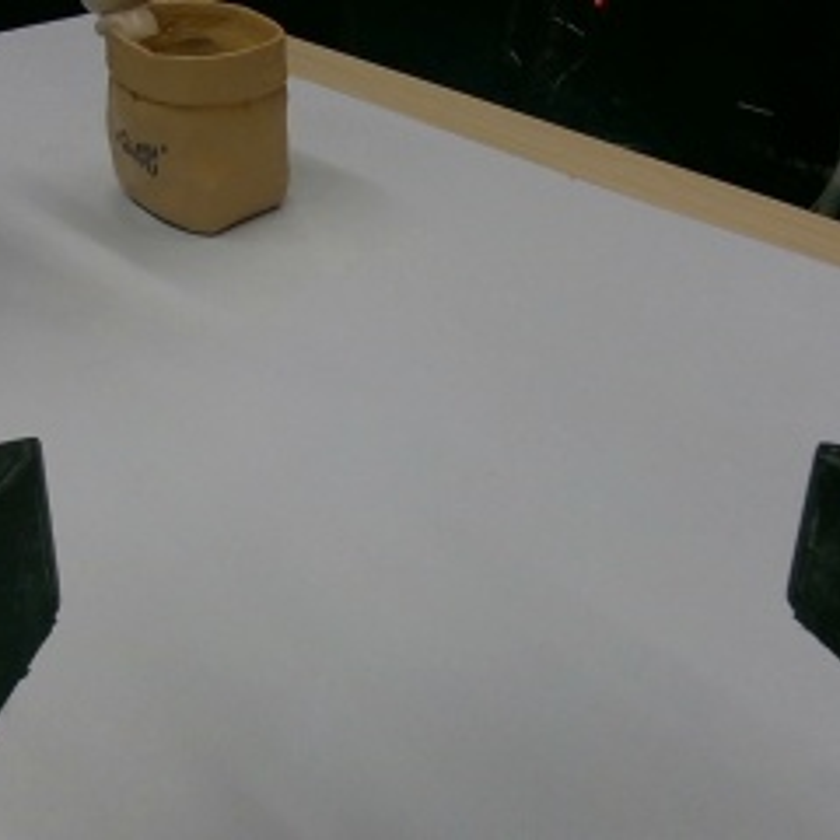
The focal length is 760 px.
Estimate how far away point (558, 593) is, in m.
0.205
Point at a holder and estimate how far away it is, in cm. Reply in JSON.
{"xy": [197, 120], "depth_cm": 30.1}
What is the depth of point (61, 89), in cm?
45.8
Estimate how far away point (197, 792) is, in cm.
16.5
